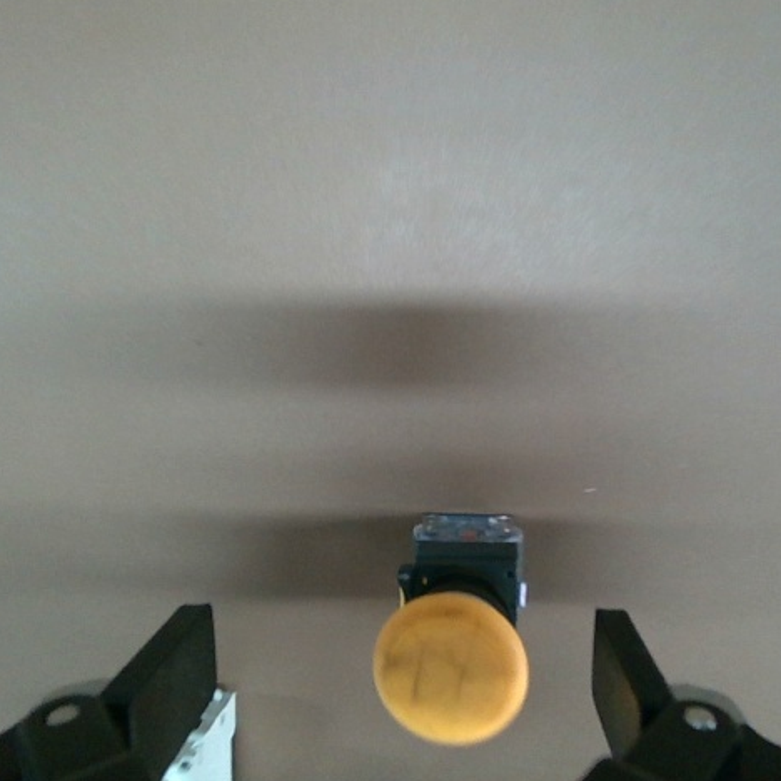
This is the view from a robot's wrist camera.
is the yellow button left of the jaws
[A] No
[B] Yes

[A]

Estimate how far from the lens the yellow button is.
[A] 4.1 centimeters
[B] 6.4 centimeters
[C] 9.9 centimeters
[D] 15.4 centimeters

[D]

